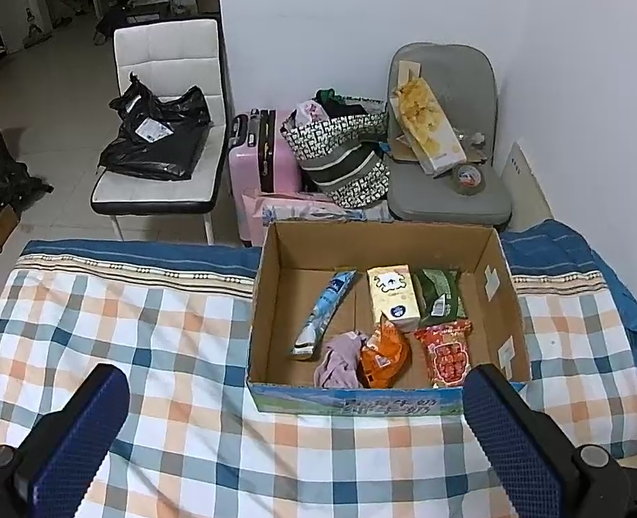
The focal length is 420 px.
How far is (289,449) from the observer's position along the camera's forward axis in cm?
48.7

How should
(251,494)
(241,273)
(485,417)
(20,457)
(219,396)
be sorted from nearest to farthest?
(20,457)
(485,417)
(251,494)
(219,396)
(241,273)

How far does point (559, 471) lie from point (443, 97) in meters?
1.411

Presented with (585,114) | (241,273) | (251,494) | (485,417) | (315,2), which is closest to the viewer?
(485,417)

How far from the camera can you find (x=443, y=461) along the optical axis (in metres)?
0.479

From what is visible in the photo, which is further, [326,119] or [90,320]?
[326,119]

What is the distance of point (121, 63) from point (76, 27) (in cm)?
357.6

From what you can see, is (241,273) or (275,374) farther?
(241,273)

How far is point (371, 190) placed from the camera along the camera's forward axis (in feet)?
4.001

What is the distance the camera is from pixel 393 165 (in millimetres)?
1300

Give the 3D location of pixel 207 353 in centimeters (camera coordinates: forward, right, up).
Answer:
(56.2, -15.3, -13.3)

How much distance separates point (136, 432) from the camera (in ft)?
1.577

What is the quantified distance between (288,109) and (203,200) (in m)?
0.462

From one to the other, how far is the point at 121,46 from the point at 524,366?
1.444m

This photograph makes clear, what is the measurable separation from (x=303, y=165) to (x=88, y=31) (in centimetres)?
380.5

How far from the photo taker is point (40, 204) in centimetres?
181.5

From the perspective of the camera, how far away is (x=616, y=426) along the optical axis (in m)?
0.479

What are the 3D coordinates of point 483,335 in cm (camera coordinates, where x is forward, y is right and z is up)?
(58.3, 24.5, -11.3)

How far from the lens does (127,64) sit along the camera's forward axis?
4.034ft

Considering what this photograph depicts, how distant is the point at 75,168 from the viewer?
6.576 feet

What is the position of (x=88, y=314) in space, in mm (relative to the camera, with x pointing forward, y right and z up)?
(589, -360, -91)

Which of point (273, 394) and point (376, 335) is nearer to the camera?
point (273, 394)

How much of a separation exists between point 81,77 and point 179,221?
6.847 feet
